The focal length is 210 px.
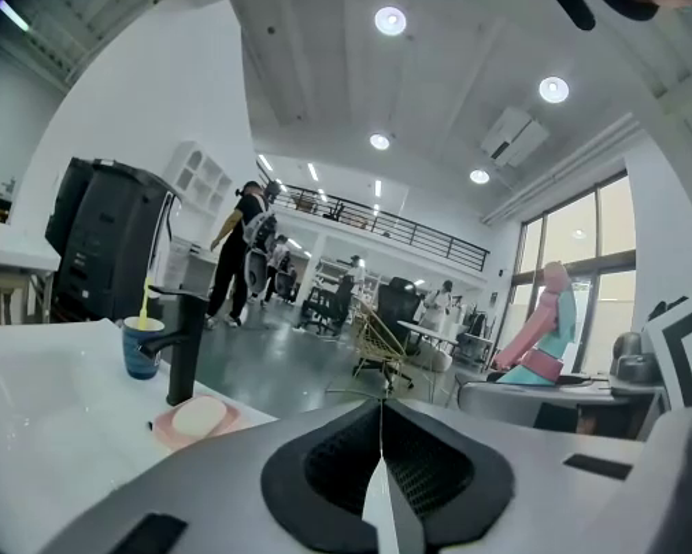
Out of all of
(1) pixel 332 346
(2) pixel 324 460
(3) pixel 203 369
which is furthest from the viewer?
(1) pixel 332 346

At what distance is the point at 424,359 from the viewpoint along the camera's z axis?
2.694 meters

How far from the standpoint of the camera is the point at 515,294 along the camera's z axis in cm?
409.3

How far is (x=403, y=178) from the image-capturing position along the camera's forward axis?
5.360m

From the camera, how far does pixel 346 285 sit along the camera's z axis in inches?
139.75

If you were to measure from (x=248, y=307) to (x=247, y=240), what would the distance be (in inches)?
72.91

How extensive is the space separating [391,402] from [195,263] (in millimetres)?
3030

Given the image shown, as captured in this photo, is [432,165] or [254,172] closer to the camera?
[254,172]

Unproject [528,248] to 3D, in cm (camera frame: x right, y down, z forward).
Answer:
(464.6, -85.1, 412.7)

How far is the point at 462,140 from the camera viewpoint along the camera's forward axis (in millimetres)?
4018

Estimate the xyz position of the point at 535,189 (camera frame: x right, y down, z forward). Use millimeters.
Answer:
(4275, -2185, 3482)

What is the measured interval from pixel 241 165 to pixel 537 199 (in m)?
6.278

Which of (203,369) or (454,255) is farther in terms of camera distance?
(454,255)

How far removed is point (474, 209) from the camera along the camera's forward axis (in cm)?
524.2

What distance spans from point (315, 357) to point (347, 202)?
492.8cm

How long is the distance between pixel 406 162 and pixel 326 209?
8.516 feet

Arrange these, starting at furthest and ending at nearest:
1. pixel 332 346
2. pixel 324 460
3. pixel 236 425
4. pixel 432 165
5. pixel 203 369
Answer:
1. pixel 432 165
2. pixel 332 346
3. pixel 203 369
4. pixel 236 425
5. pixel 324 460

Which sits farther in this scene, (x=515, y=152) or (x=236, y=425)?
(x=515, y=152)

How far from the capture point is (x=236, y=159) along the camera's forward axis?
294.2 centimetres

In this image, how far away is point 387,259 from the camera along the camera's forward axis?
5510mm

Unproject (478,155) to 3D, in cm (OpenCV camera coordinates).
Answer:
(313.8, -310.5, 412.4)

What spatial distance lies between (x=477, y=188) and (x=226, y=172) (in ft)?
19.036

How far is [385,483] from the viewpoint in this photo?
21.0 cm
